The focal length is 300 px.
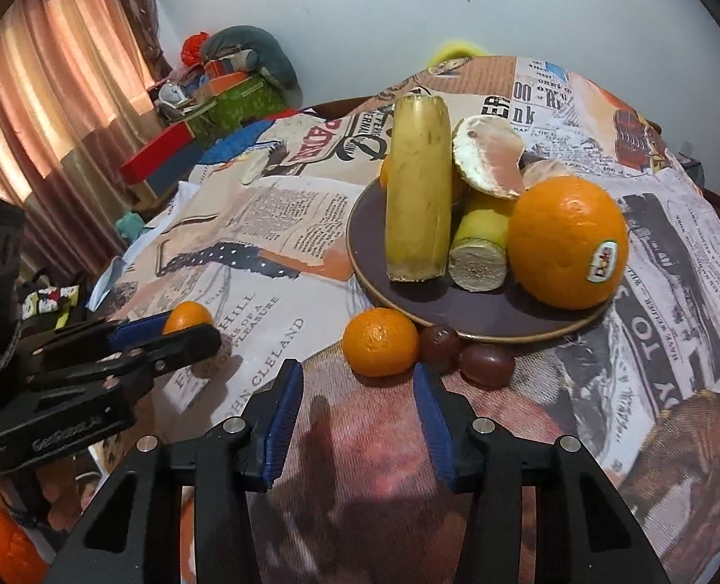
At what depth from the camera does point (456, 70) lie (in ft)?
1.392

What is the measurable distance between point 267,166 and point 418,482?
35.2 cm

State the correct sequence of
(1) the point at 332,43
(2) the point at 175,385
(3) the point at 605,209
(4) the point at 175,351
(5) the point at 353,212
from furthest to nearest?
(1) the point at 332,43 > (5) the point at 353,212 > (2) the point at 175,385 > (4) the point at 175,351 > (3) the point at 605,209

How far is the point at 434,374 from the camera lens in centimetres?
10.9

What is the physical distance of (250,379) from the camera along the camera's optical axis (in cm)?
15.7

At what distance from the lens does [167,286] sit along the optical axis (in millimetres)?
228

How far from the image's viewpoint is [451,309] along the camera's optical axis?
0.157m

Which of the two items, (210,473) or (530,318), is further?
(530,318)

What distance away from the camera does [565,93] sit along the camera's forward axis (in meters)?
0.347

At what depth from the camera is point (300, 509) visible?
106 mm

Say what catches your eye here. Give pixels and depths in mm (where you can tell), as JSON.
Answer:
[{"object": "curtain", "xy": [53, 85]}, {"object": "big orange", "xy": [567, 243], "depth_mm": 104}, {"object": "dark plate", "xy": [487, 314], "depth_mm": 148}]

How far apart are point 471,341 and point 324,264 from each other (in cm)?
11.4

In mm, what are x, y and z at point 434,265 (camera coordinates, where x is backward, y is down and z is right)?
(-150, -13, 38)

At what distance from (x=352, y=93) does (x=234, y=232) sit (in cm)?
148.7

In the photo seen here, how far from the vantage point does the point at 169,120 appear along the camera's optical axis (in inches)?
51.90

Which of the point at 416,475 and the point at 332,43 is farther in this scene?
the point at 332,43

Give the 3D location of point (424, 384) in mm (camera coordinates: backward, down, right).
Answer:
(-104, 34, 24)

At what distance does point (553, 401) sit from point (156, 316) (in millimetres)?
218
